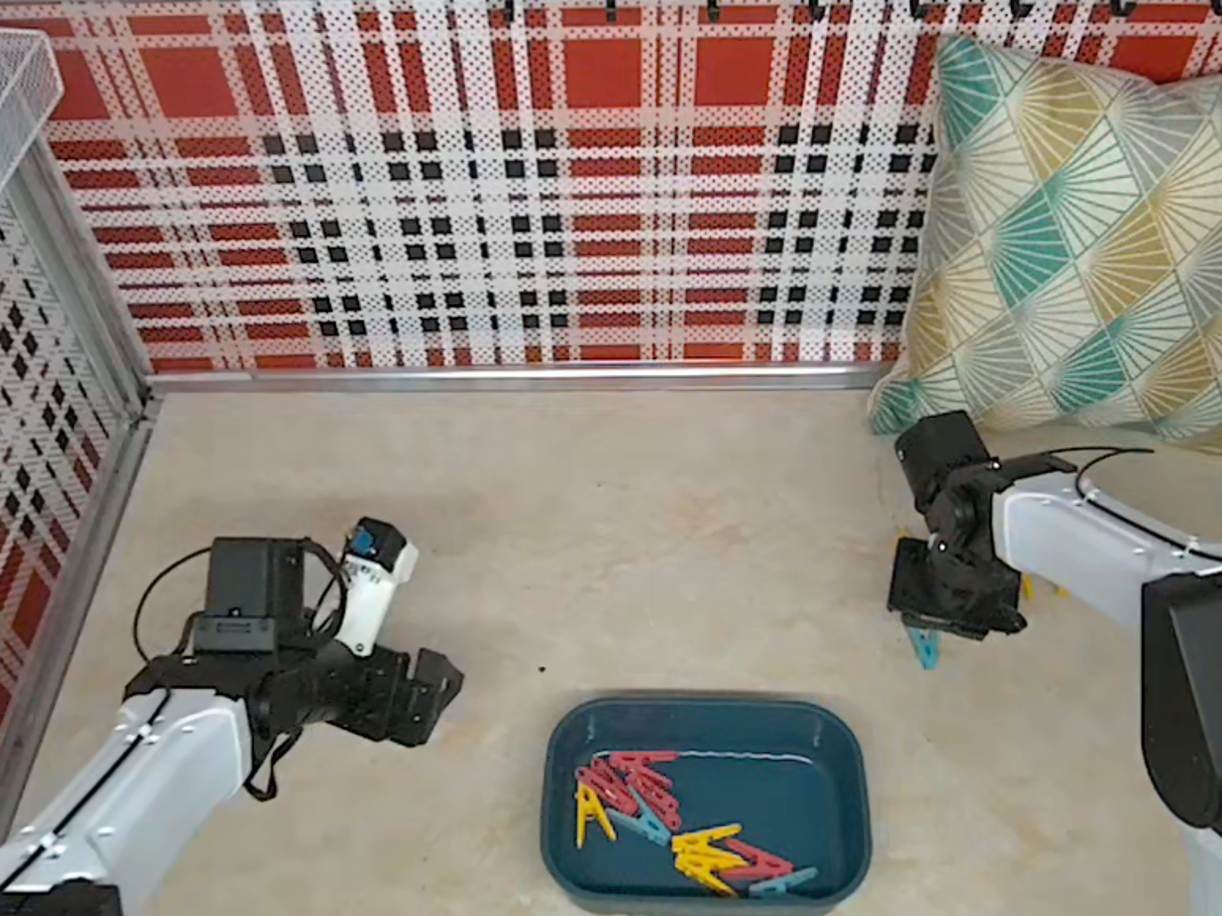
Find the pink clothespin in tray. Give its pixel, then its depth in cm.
(626, 779), 93.6 cm
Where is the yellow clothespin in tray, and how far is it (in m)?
(700, 855), 0.897 m
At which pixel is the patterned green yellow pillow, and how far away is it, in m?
(1117, 257), 0.964 m
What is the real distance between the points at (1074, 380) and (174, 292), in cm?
90.4
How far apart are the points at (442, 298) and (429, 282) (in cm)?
2.9
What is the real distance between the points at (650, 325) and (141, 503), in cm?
55.8
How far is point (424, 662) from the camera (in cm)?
82.3
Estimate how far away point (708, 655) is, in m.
1.043
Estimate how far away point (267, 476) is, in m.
1.162
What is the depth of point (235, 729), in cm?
61.8
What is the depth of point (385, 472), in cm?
117.2
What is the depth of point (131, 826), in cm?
51.2
